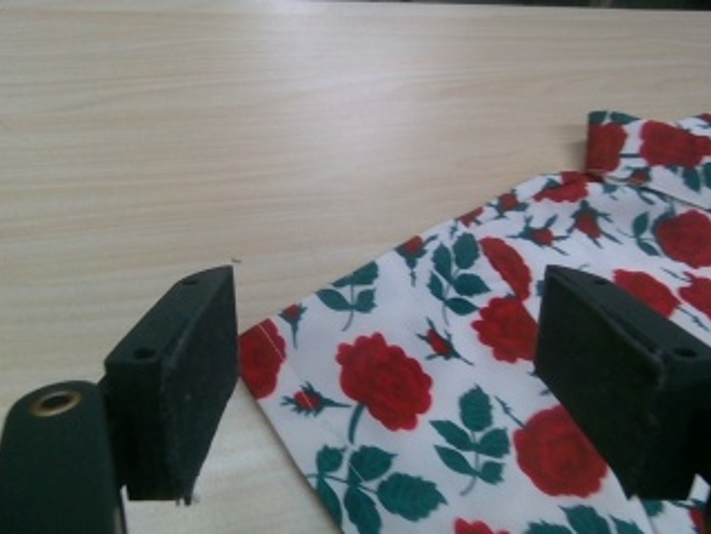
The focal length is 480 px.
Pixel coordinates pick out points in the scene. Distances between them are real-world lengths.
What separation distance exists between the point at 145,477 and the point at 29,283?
6.04 inches

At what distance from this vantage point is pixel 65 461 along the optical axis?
0.055 metres

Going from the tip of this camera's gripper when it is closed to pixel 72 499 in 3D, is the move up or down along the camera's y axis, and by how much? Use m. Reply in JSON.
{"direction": "down", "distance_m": 0.017}

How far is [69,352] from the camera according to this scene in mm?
173

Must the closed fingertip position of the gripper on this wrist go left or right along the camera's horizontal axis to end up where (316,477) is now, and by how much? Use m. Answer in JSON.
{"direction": "left", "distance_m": 0.019}

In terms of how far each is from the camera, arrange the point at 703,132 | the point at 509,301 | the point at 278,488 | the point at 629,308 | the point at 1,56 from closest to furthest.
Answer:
the point at 629,308, the point at 278,488, the point at 509,301, the point at 1,56, the point at 703,132

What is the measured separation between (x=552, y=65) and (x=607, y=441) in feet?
1.110

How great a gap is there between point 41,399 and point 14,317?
5.51 inches

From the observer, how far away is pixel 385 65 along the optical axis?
31.7cm

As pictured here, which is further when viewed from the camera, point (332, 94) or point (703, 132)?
point (703, 132)

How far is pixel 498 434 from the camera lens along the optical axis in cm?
18.4

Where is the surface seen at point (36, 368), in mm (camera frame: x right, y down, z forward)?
(-114, 36, 168)

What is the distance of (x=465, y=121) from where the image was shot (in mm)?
295

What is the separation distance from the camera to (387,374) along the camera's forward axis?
18.9 centimetres

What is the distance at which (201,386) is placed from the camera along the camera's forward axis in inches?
3.18

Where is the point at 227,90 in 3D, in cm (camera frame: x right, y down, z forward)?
(-7.4, -10.2, 27.6)

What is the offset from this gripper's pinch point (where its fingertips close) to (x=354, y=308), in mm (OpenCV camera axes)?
(-7, 10, 92)

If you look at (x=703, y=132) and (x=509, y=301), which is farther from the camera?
(x=703, y=132)

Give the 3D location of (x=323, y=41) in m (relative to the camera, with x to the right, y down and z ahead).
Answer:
(-0.022, -0.152, 0.322)

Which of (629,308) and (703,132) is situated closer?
(629,308)

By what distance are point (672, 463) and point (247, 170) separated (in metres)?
0.212

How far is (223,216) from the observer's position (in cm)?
22.1

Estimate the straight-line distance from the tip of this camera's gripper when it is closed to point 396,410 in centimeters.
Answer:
8.2

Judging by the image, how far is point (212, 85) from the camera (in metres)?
0.275

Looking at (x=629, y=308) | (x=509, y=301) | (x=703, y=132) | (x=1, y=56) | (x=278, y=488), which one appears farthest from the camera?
(x=703, y=132)

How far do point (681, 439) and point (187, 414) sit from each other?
74 millimetres

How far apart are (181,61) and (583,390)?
284mm
